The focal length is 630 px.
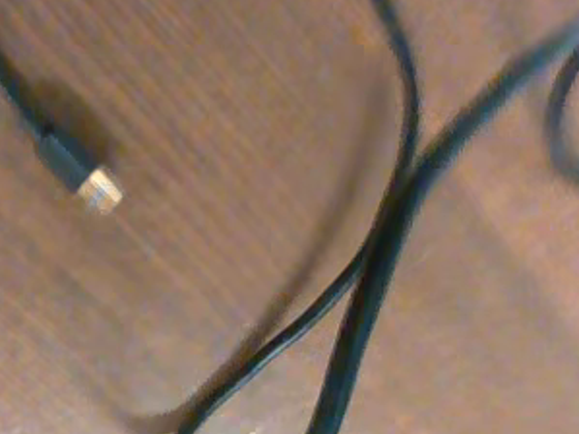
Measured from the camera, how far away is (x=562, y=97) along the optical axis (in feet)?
0.869

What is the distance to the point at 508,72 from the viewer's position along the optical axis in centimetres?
25.7

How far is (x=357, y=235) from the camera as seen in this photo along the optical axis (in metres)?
0.242

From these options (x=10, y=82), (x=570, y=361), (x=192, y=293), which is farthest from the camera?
(x=570, y=361)

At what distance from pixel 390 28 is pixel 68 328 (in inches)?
6.23

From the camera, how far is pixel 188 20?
21.8 cm

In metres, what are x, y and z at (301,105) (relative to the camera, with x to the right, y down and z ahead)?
(0.003, -0.040, 0.232)

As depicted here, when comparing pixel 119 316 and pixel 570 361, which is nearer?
pixel 119 316

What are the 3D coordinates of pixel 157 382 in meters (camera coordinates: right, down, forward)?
(-0.048, 0.060, 0.221)

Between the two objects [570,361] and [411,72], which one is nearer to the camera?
[411,72]

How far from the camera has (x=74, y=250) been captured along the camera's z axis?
0.209 meters

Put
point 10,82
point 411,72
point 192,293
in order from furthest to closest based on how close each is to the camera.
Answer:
point 411,72, point 192,293, point 10,82

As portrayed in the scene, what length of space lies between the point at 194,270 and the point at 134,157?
0.147 feet

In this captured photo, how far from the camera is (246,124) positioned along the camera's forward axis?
0.742 ft

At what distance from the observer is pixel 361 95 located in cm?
23.9

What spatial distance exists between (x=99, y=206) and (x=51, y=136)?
2.8 centimetres

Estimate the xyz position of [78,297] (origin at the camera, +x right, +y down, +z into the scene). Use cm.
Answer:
(-7.3, 2.8, 21.0)

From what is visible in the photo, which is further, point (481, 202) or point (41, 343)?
point (481, 202)

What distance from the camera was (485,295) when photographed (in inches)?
10.22

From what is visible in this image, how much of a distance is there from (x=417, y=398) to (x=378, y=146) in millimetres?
100

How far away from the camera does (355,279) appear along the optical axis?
0.242 meters

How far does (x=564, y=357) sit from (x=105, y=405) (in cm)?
18.9

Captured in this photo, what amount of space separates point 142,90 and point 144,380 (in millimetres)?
102
